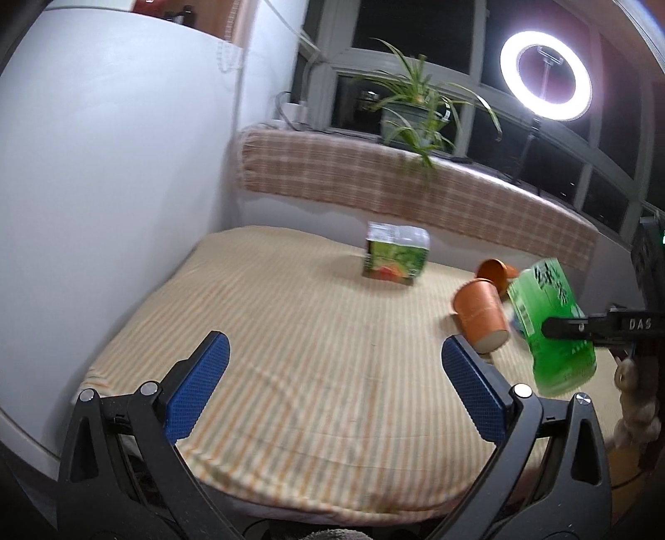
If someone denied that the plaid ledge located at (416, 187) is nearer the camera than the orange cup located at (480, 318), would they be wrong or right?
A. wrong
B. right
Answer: B. right
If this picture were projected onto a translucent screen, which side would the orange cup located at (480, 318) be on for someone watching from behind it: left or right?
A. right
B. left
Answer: B. left
